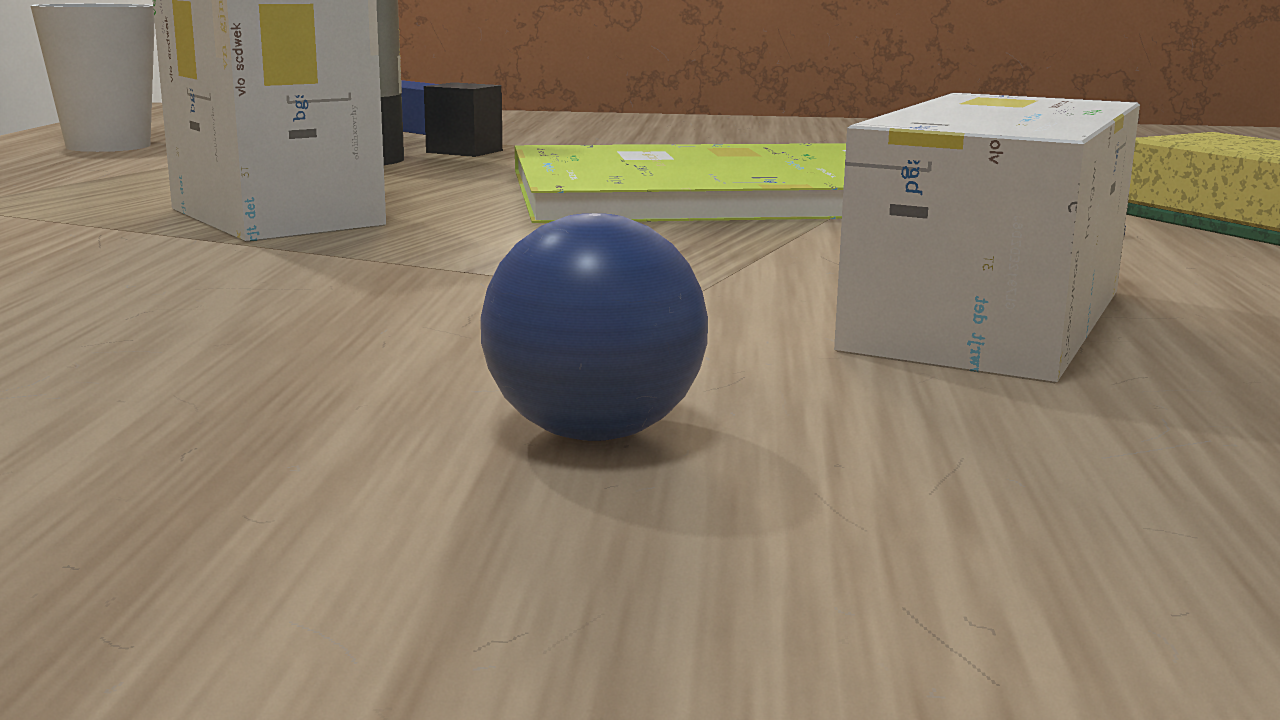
the block near (463, 119) camera range:
0.806 m
pixel (911, 150) camera range:
0.380 m
the book near (683, 181) camera range:
0.632 m
pixel (895, 257) camera range:
0.390 m
pixel (524, 602) camera range:
0.245 m
